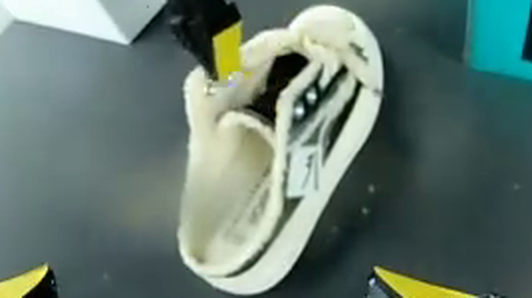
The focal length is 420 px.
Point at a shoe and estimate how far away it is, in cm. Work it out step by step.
Position in the image: (272, 148)
Opposite edges: (184, 93), (341, 182)
Span in pixels = sqrt((341 - 184)^2 + (182 - 93)^2) = 180 px
Real span: about 13.1 cm
Distance from the camera = focal length * real span / span in pixels = 420 * 13.1 / 180 = 30.6 cm
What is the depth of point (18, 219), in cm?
42.8
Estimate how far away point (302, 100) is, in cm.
26.6
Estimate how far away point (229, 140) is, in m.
0.30
